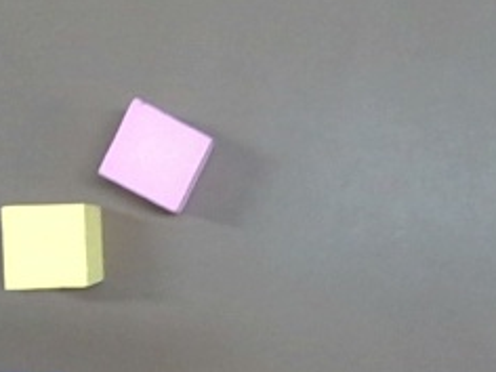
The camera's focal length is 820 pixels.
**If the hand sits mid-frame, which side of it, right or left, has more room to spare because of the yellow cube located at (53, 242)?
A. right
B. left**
A. right

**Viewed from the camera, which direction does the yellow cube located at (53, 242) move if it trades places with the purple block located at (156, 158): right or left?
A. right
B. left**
A. right

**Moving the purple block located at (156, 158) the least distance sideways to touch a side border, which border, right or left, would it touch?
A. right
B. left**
B. left

